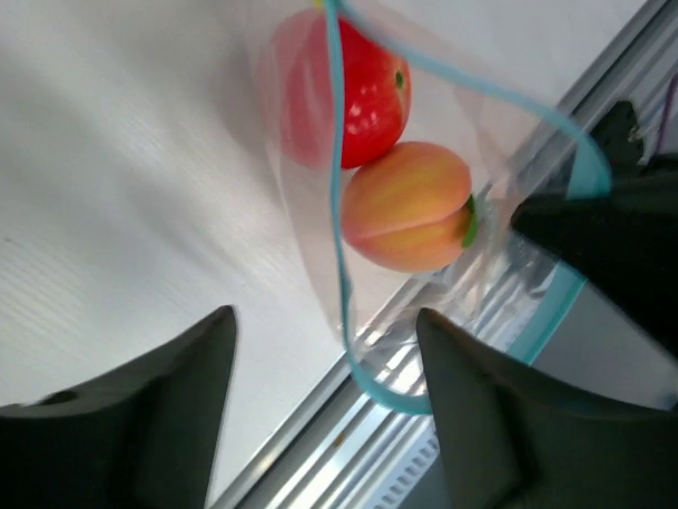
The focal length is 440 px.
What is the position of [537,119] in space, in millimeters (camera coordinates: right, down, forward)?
(173, -118, 381)

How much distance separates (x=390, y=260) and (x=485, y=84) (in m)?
0.196

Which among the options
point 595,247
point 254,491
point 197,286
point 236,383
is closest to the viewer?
point 595,247

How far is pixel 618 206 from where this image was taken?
0.427 feet

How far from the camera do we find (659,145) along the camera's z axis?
18.58 inches

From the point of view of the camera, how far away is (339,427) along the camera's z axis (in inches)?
14.07

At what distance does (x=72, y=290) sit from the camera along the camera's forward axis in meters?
0.242

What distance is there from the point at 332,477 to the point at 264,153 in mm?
273

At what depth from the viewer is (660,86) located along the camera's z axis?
1.474ft

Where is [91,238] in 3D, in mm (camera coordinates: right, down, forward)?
(-139, -9, 240)

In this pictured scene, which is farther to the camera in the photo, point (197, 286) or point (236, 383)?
point (236, 383)

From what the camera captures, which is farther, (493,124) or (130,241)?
(493,124)

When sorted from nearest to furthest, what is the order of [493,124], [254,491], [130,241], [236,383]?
[130,241] → [236,383] → [254,491] → [493,124]

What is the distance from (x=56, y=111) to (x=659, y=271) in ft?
0.884

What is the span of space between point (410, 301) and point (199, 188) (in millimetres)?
192

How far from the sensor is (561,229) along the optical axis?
0.479ft

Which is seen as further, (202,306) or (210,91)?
(202,306)

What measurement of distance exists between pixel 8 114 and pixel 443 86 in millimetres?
274

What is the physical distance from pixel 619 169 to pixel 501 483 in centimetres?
41.2

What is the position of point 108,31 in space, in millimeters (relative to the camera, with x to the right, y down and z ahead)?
(-119, -115, 222)

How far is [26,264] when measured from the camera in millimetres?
228

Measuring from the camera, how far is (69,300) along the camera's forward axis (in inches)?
9.52

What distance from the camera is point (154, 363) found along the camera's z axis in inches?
3.59
